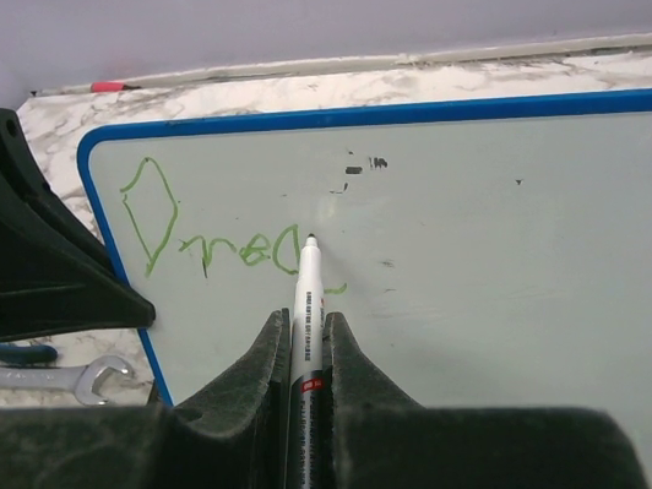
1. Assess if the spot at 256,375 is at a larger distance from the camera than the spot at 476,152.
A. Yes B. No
B
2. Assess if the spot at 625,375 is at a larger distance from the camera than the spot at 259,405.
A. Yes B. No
A
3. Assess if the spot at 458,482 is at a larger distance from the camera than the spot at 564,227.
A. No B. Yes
A
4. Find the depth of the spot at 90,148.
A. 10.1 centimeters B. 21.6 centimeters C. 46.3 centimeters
B
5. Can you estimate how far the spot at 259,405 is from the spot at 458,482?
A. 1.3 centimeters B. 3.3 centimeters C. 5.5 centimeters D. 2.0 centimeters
C
